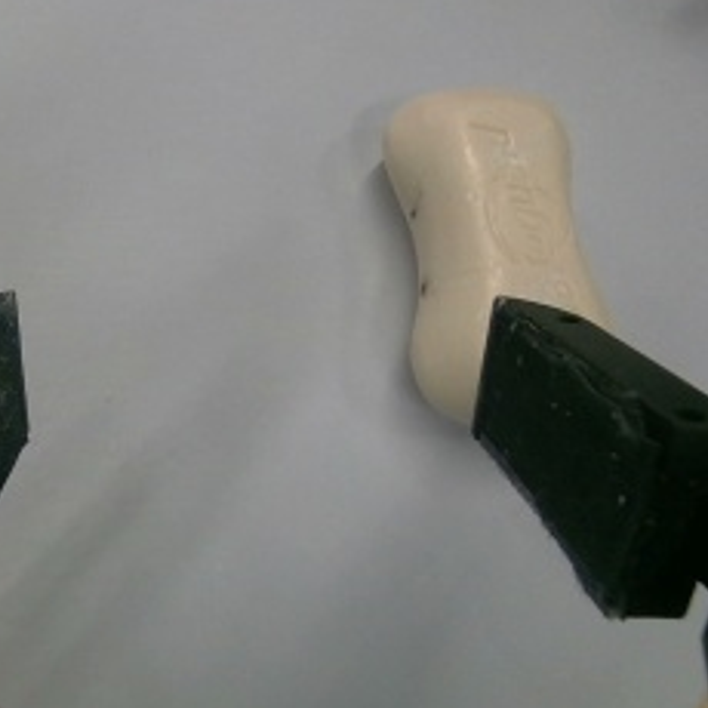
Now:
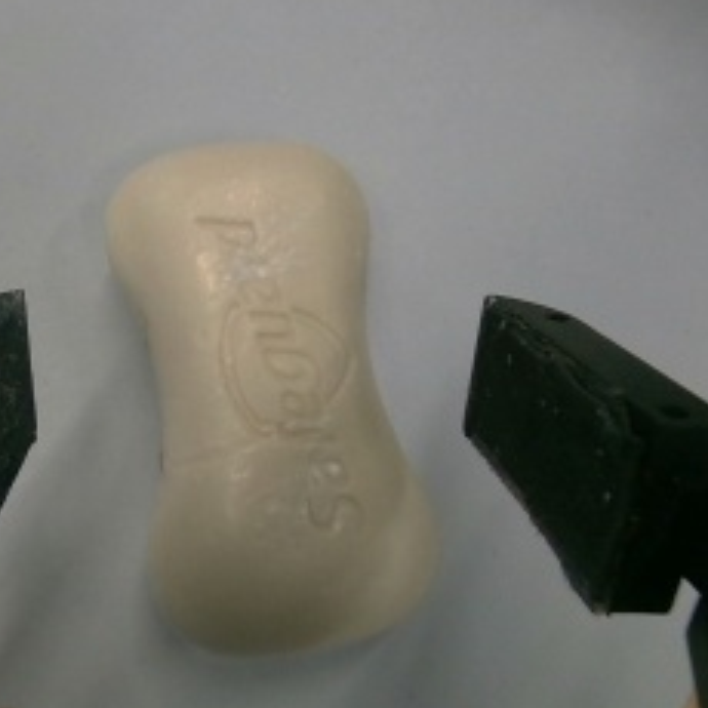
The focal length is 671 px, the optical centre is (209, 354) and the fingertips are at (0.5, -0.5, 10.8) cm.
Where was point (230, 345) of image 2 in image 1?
[492, 203]
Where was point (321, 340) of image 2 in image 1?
[552, 208]
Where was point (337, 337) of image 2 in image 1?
[562, 208]
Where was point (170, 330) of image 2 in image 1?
[444, 194]
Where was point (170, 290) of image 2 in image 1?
[447, 167]
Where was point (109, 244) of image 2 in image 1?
[388, 144]
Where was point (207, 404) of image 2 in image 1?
[475, 238]
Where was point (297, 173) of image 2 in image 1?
[534, 107]
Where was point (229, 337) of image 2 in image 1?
[491, 198]
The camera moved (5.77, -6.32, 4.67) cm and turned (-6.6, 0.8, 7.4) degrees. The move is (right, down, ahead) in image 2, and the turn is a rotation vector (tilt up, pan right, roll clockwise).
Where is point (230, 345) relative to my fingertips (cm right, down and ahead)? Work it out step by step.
Match in image 1: (492, 203)
Lens distortion: small
With the camera's turn undone = (492, 203) rotated by (6.6, -0.8, -7.4) degrees = (464, 84)
Disparity in y = 84 - 345 = -261 px
Pixels from centre = 84 - 354 = -270 px
Depth = (focal length × move down - pixels from centre × move ahead) / disparity = (671 × (-6.32) - (-270) × 4.67) / (-261) = (-4240.72 - (-1260.9)) / (-261) = -2979.82 / (-261) = 11.4 cm
Right of the camera = (x - centre x) × depth / focal length = (230 - 209) × 11.4 / 671 = 0.4 cm
Down from the camera = (y - centre y) × depth / focal length = (345 - 354) × 11.4 / 671 = -0.2 cm
Offset = (right, down, depth) - fingertips = (0.4, -0.2, 11.4) - (0.5, -0.5, 10.8) = (-0.1, 0.3, 0.6) cm
Would the fingertips close on that exact spot? maybe
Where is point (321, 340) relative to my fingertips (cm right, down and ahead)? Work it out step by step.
Match in image 1: (552, 208)
Lens distortion: small
With the camera's turn undone = (552, 208) rotated by (6.6, -0.8, -7.4) degrees = (525, 82)
Disparity in y = 82 - 340 = -258 px
Pixels from centre = 82 - 354 = -272 px
Depth = (focal length × move down - pixels from centre × move ahead) / disparity = (671 × (-6.32) - (-272) × 4.67) / (-258) = (-4240.72 - (-1270.24)) / (-258) = -2970.48 / (-258) = 11.5 cm
Right of the camera = (x - centre x) × depth / focal length = (321 - 209) × 11.5 / 671 = 1.9 cm
Down from the camera = (y - centre y) × depth / focal length = (340 - 354) × 11.5 / 671 = -0.2 cm
Offset = (right, down, depth) - fingertips = (1.9, -0.2, 11.5) - (0.5, -0.5, 10.8) = (1.4, 0.3, 0.7) cm
Would the fingertips close on that exact spot? maybe
